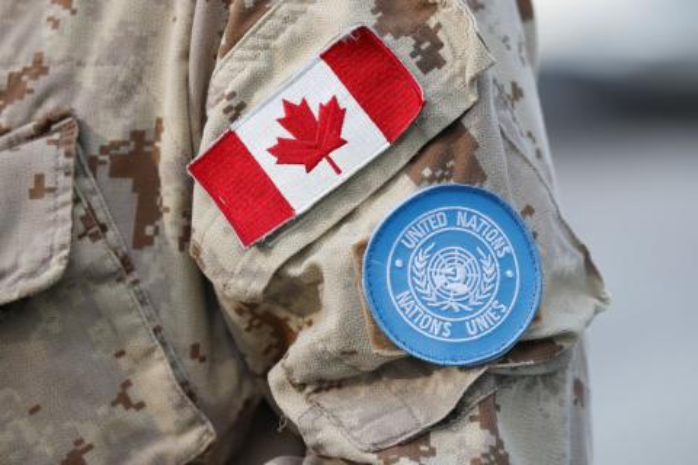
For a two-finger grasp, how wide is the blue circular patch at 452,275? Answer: Around 7.5 cm.
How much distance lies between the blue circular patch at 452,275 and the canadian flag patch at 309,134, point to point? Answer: Around 8.6 cm.
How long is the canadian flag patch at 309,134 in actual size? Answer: Around 9.8 cm.
